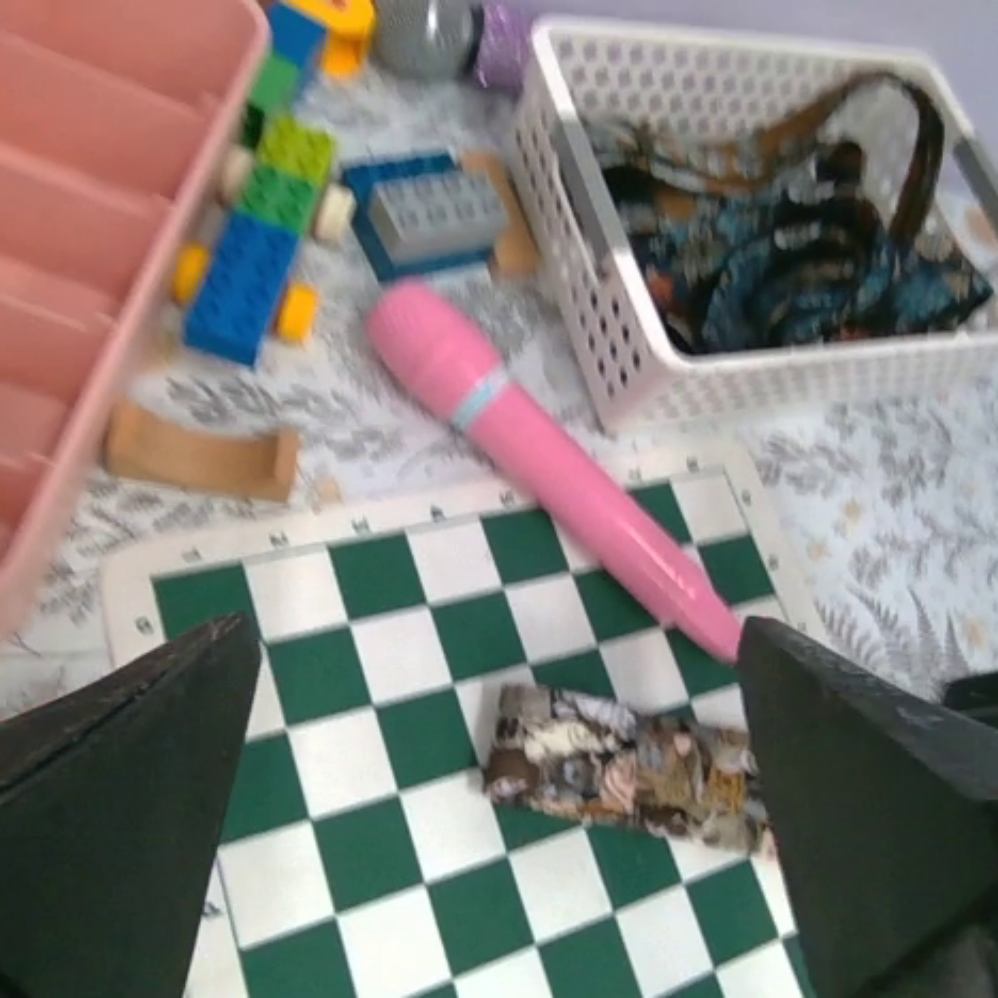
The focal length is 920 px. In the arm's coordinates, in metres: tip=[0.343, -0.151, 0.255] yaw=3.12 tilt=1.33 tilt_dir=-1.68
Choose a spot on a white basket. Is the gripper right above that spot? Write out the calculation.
White basket: pixel (600, 299)
Spot straight below the gripper: (288, 817)
Error right in the picture ~ 0.119 m
Error up in the picture ~ 0.244 m
Picture right, in the arm's axes = (cos(yaw), sin(yaw)) = (cos(3.12), sin(3.12)) = (-1.000, 0.022)
Picture up, in the arm's axes = (-sin(yaw), cos(yaw)) = (-0.022, -1.000)
Move = error right * picture right + error up * picture up = 0.119 * (-1.000, 0.022) + 0.244 * (-0.022, -1.000) = (-0.124, -0.241) m
New position = tip + move = (0.343, -0.151) + (-0.124, -0.241) = (0.219, -0.392) m
Length of the move = sqrt((-0.124)**2 + (-0.241)**2) = 0.271 m
Lined up (within 0.02 m)? 0.271 >= 0.02, so no
